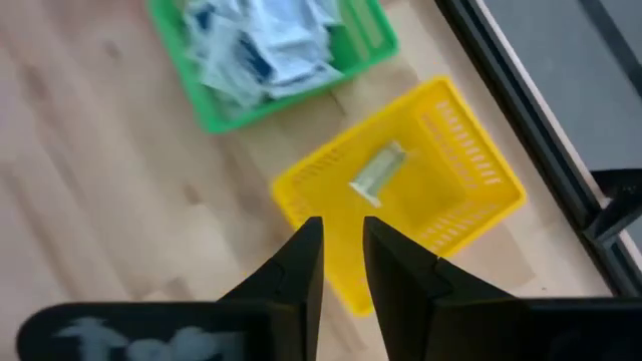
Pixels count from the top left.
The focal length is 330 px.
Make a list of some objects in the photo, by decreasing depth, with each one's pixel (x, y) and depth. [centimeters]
1. yellow plastic basket: [452, 185], 28.7 cm
2. black metal frame: [508, 87], 28.4 cm
3. small white packet: [385, 163], 28.3 cm
4. green plastic basket: [366, 38], 26.5 cm
5. small white packet: [224, 71], 24.1 cm
6. small white packet: [198, 15], 23.8 cm
7. white and blue packet: [250, 52], 23.1 cm
8. small white packet: [273, 23], 22.9 cm
9. small white packet: [288, 64], 22.9 cm
10. small white packet: [324, 74], 22.6 cm

